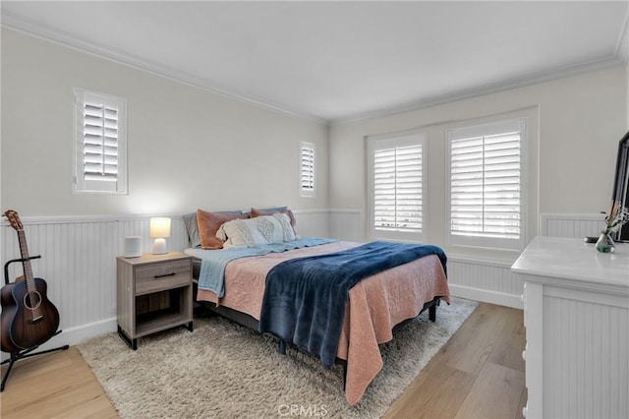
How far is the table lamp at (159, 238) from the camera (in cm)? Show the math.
Endpoints: (160, 217), (160, 254)
Real size ≈ 35.6 cm
Size in pixels = 254 - 217 = 37 px
Focal length ≈ 300 px
Distance = focal length · real size / size in pixels = 300 · 35.6 / 37 = 288.6 cm
